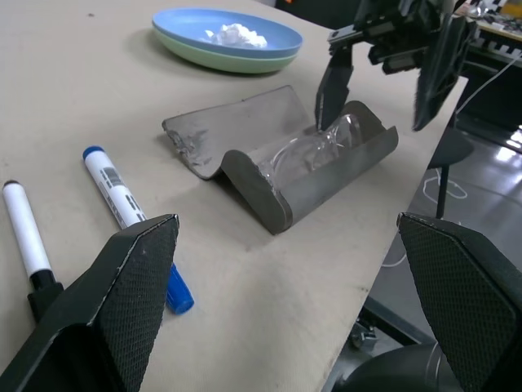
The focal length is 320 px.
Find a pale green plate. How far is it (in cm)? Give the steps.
Position in the image: (212, 60)
Opposite edges: (164, 45), (283, 67)
Apparent size = sqrt((283 - 164)^2 + (67 - 45)^2) = 121 px
Real size: about 12.1 cm
Depth = focal length * real size / apparent size = 320 * 12.1 / 121 = 32.0 cm
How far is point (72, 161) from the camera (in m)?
0.171
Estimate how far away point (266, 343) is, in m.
0.117
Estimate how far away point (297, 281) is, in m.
0.142
